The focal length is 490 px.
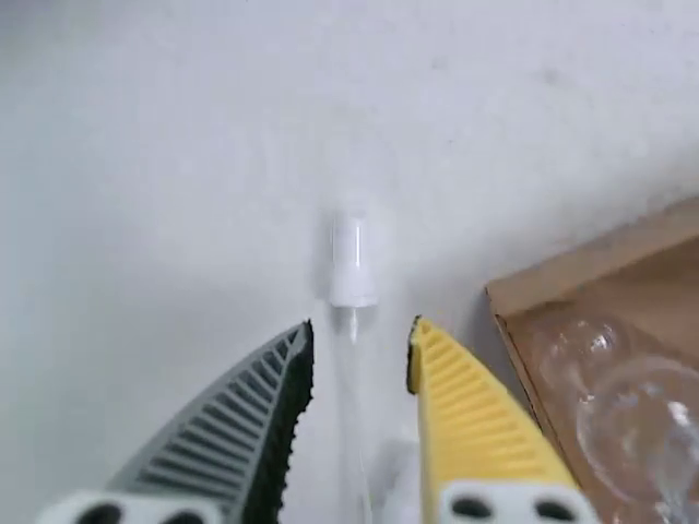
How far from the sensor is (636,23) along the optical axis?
21.2cm

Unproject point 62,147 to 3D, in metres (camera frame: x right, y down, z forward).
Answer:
(-0.155, -0.062, 0.267)

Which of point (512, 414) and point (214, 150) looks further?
point (214, 150)

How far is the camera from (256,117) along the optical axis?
0.803ft

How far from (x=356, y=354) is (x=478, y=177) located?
0.100 meters

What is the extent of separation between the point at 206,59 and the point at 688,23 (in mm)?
220

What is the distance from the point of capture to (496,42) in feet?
0.730

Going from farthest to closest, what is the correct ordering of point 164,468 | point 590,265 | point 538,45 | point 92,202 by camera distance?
point 92,202 > point 538,45 > point 590,265 > point 164,468

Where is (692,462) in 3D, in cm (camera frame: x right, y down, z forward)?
(14.5, 8.5, 20.8)

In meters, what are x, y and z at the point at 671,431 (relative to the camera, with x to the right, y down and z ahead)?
(0.136, 0.072, 0.210)

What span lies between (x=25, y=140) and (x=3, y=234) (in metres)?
0.054

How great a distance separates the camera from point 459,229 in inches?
8.91

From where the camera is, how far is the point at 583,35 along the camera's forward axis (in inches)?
8.49

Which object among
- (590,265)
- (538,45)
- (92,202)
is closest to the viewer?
(590,265)

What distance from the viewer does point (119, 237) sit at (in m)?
0.261

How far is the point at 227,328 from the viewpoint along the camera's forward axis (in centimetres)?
24.9

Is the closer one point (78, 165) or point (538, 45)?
point (538, 45)

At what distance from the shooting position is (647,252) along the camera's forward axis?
174 millimetres

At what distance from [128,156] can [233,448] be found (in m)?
0.214

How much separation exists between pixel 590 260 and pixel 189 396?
199 millimetres

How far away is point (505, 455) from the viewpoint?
8.6 cm

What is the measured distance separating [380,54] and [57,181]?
0.184 metres

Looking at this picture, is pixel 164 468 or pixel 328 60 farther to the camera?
pixel 328 60
